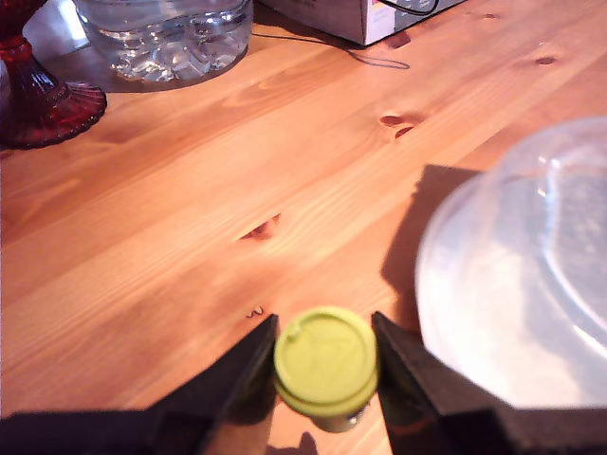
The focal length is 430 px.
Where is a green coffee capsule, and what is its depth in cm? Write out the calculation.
Pixel: (327, 364)
Endpoints: (296, 411), (360, 317)
Apparent span = √((360 − 296)² + (411 − 317)²) = 114 px
Physical span ≈ 2.9 cm
Depth = focal length × physical span ÷ apparent span = 430 × 2.9 ÷ 114 = 10.9 cm
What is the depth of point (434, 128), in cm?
32.5
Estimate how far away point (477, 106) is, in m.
0.341
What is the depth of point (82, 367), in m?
0.207
